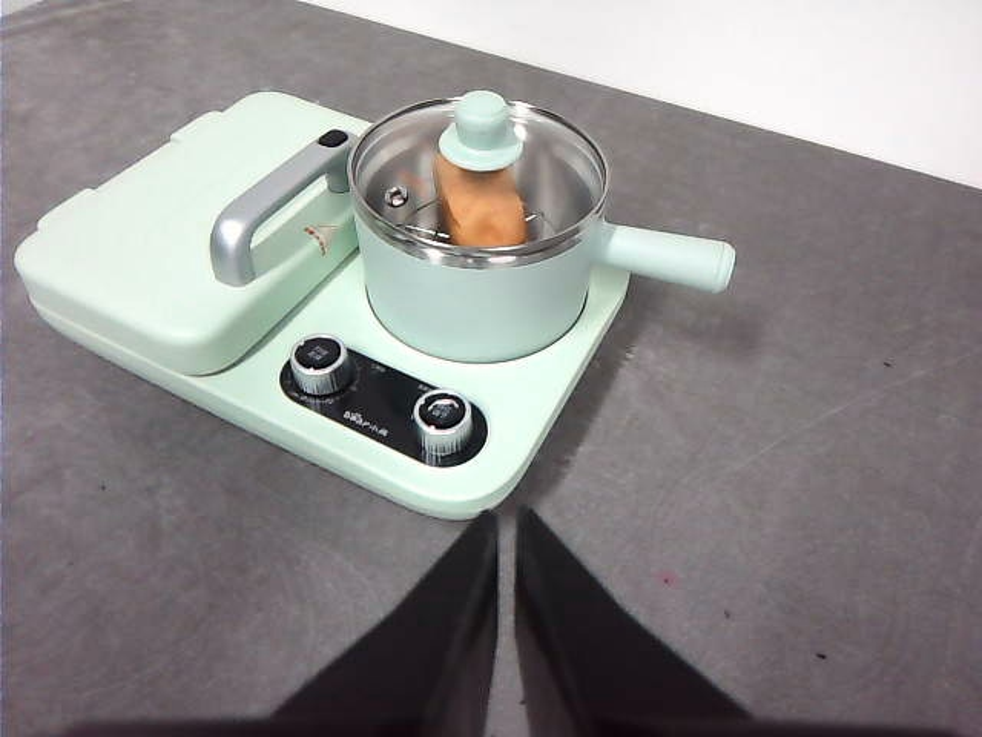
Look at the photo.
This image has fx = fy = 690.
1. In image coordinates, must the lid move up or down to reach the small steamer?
Down
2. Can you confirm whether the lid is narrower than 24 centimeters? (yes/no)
Yes
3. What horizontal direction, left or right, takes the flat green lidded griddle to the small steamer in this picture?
Right
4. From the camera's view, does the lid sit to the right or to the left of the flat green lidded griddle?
Right
